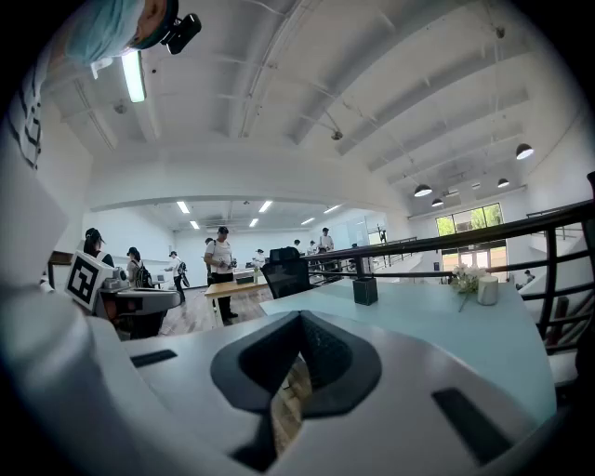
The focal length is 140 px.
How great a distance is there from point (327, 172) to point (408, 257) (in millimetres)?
5507

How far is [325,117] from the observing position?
95.35 inches

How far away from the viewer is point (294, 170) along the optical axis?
310.5 centimetres

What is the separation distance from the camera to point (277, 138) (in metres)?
2.898

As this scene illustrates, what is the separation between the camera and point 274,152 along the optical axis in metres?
2.947

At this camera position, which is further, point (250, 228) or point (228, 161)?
point (250, 228)

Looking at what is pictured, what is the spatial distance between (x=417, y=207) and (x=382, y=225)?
2488 mm

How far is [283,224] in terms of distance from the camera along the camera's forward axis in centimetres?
666.9

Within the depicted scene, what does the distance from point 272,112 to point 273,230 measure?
4939mm

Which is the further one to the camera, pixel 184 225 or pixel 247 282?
pixel 184 225

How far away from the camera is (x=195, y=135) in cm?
219.2

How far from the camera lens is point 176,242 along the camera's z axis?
5.715 metres

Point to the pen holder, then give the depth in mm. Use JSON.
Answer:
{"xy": [364, 291], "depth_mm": 660}

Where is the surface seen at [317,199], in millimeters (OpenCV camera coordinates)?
(471, -954, 3293)

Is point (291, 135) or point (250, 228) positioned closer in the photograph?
point (291, 135)

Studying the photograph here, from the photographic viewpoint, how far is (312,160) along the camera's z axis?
135.56 inches

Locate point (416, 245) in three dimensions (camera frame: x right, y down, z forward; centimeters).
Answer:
(82.3, 4.9, 79.7)

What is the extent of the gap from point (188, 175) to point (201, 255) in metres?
5.249
